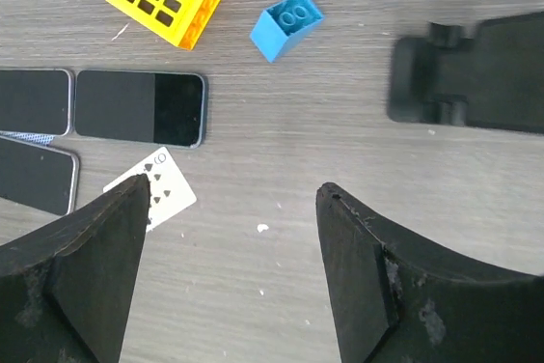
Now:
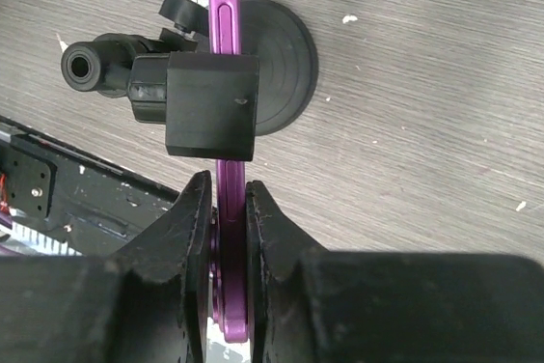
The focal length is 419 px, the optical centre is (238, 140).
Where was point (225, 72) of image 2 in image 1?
moved
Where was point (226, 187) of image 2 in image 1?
moved
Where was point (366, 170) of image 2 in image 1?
[307, 347]
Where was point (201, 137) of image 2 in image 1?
moved
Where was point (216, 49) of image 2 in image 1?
moved
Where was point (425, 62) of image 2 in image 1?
hidden
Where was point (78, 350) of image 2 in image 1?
on the gripper
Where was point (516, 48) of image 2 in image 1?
hidden
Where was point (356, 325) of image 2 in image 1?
on the gripper
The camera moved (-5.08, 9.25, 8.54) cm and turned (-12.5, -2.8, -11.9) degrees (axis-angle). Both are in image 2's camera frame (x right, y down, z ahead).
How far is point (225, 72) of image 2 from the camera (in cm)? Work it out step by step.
In image 1: it moved, so can't triangulate
Estimated depth ~ 10.2 cm
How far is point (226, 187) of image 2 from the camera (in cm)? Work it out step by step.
In image 1: it moved, so can't triangulate
Estimated depth ~ 11.6 cm
